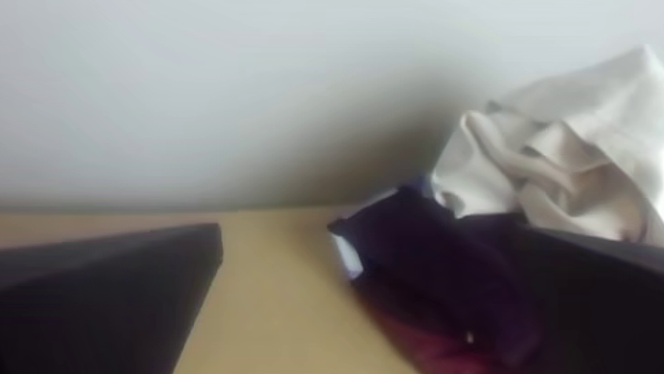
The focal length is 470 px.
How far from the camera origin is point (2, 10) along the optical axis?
1.742 ft

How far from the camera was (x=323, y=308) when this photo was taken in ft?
1.412

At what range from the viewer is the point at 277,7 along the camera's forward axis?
538 millimetres

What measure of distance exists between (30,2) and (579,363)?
0.709 metres

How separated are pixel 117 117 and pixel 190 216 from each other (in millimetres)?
194

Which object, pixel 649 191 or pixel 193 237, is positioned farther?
pixel 649 191

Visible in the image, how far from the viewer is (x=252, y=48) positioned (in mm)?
569

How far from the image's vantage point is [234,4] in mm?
537

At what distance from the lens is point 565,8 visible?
1.723ft

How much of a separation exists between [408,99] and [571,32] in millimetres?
240

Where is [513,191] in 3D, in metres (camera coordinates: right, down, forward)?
(0.133, 0.006, 0.330)

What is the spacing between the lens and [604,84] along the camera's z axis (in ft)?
1.002

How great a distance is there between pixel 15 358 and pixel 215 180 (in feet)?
2.132

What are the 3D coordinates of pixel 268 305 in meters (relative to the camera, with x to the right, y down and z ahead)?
(-0.061, 0.115, 0.441)

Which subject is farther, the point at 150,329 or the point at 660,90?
the point at 660,90

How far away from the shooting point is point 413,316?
373 mm

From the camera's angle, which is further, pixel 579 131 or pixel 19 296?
pixel 579 131

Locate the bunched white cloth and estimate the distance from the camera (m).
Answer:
[571,140], 0.290 m
